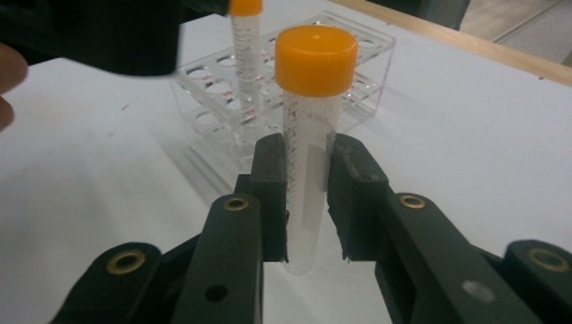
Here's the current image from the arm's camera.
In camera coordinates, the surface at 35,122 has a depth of 27.4 centimeters.
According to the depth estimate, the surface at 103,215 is 20.4 centimeters from the camera.
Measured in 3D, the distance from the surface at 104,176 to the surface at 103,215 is 3.9 centimeters.
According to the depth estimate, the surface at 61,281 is 17.3 centimeters from the camera.
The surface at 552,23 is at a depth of 209.6 centimeters.
